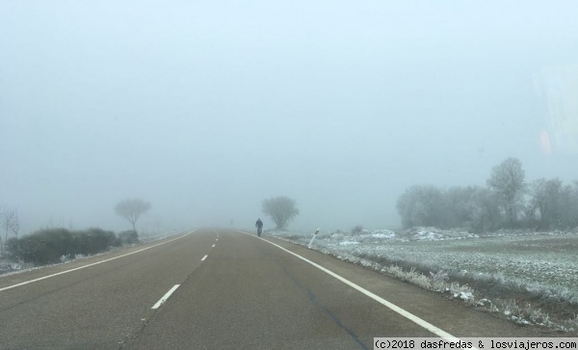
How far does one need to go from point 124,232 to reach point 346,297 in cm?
4054

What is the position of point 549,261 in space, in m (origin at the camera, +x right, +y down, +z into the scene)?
(10.14, 3.37, 17.64)

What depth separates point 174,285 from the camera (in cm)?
1166

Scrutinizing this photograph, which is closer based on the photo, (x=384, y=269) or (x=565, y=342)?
(x=565, y=342)

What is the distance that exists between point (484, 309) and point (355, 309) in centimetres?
225

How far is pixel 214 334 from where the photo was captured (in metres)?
6.64

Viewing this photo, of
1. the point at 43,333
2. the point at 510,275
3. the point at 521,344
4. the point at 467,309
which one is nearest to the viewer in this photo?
the point at 521,344

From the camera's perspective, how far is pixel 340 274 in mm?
13508

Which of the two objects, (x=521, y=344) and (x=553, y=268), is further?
(x=553, y=268)

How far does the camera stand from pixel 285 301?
9211mm

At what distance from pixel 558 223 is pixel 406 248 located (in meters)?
44.5

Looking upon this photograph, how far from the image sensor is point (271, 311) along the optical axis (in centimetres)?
819

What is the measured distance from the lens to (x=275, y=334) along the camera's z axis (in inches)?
260

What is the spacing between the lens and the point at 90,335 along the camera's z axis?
6660 mm

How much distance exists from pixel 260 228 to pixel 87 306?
3850 cm

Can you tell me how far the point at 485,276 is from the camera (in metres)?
11.8

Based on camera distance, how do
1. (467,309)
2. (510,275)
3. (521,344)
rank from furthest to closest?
(510,275) → (467,309) → (521,344)

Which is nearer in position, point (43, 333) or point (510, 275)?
point (43, 333)

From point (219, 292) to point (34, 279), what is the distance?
7.19 meters

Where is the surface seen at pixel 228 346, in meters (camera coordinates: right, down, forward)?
(-0.79, 2.26, 5.98)

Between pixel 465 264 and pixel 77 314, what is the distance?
13.2 m

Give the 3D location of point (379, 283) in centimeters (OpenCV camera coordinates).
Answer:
(226, 273, 1139)

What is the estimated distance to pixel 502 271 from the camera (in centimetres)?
1445
